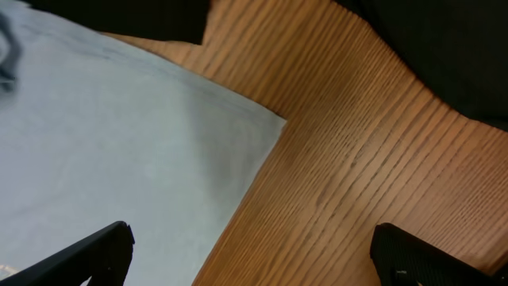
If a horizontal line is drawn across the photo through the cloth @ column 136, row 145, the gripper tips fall below it.
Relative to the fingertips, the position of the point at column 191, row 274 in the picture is lower.
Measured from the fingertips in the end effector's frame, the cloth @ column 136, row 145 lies 98 millimetres left, 22 millimetres down and 125 millimetres forward.
